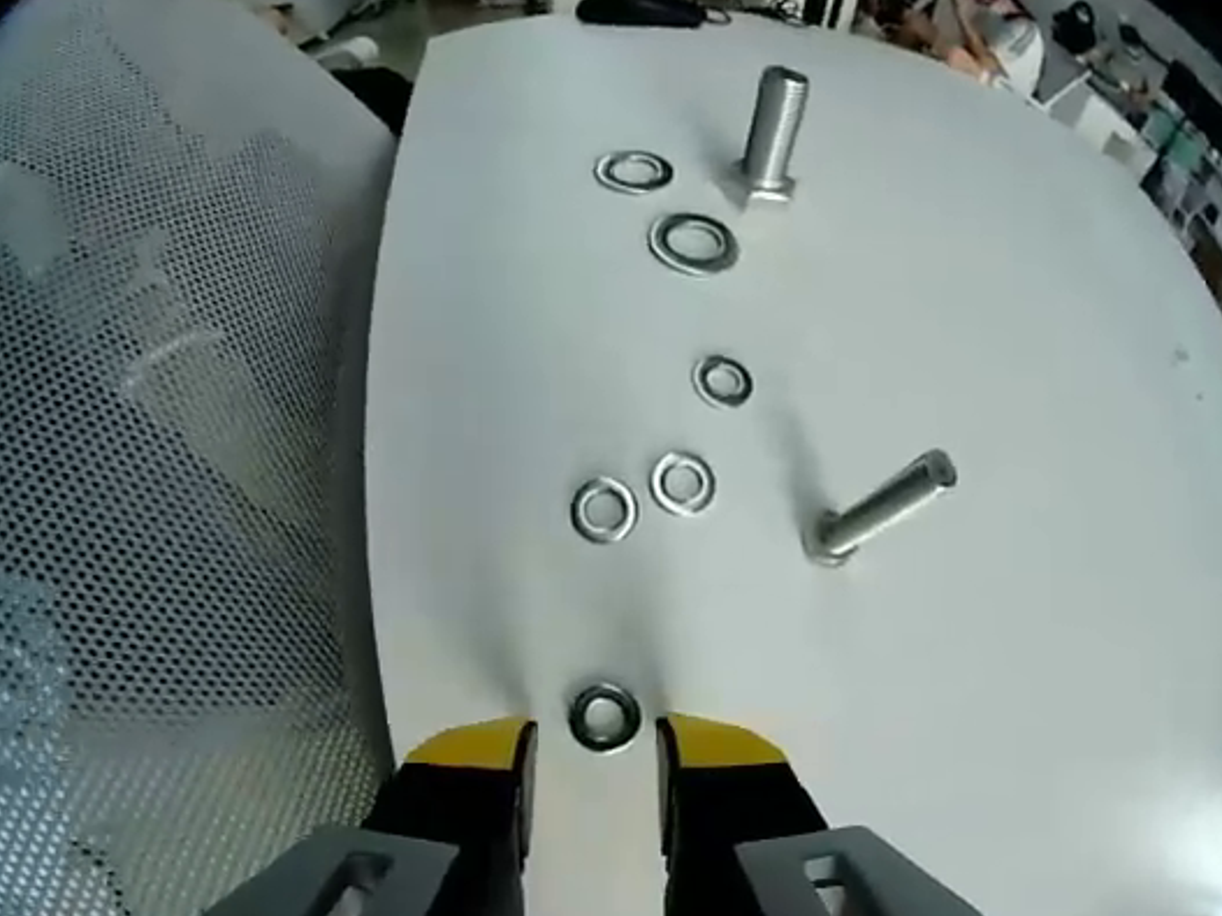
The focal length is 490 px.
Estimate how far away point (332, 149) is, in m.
0.204
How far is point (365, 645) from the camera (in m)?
0.162
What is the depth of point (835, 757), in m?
0.116
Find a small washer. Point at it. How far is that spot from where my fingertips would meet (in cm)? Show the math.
Where the fingertips would meet: pixel (613, 702), depth ~ 12.8 cm
Small washer: pixel (680, 462), depth ~ 14.7 cm
Ahead = object depth - fingertip depth = 14.7 - 12.8 = 1.9 cm
Right of the fingertips ~ 2.1 cm
Down from the fingertips ~ -6.7 cm
Distance = sqrt(ahead**2 + right**2 + down**2) = sqrt(1.9**2 + 2.1**2 + (-6.7)**2) = 7.3 cm
